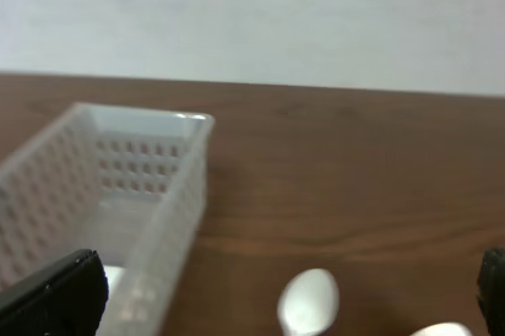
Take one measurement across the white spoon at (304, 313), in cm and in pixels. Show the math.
Actual size: about 4.1 cm
Edges: (278, 313), (336, 313)
Size in pixels = 336 - 278 = 58 px
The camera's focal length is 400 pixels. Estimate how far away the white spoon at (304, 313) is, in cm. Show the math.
Depth = focal length * actual size / size in pixels = 400 * 4.1 / 58 = 28.3 cm
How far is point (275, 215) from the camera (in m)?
0.367
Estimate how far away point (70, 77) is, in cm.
62.1
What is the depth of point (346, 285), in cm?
30.2
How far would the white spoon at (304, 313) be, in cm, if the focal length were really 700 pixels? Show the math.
Depth = focal length * actual size / size in pixels = 700 * 4.1 / 58 = 49.5 cm
